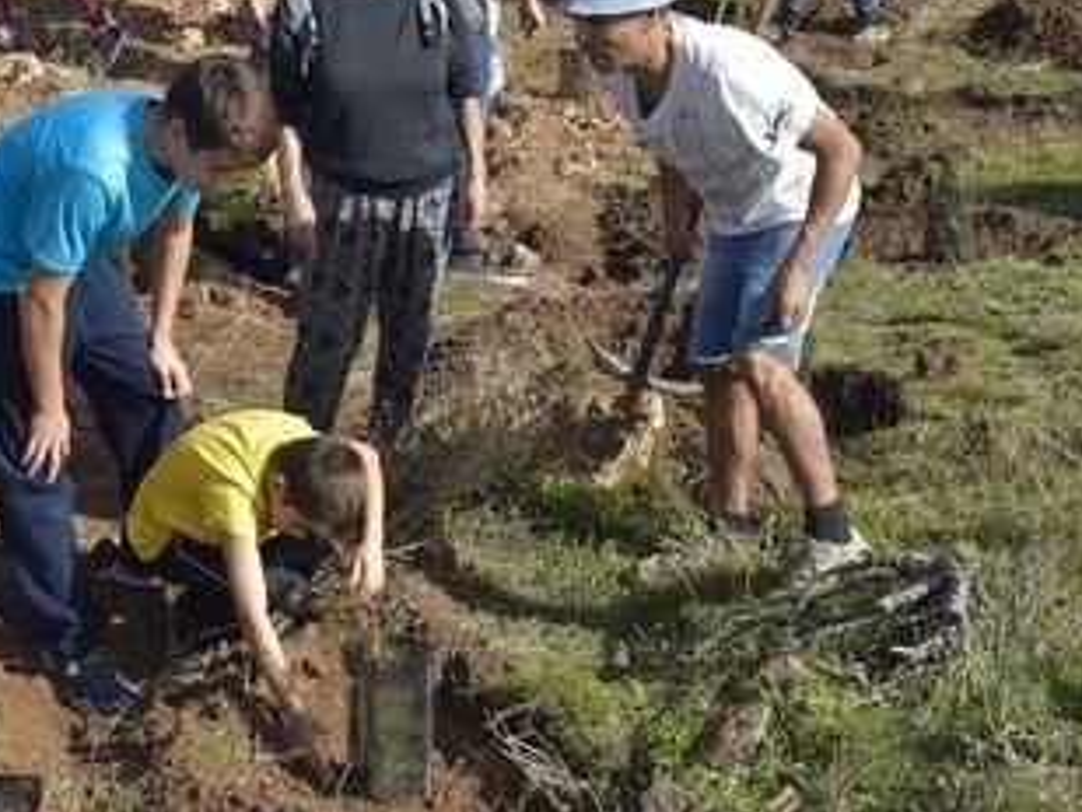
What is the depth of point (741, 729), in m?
3.883
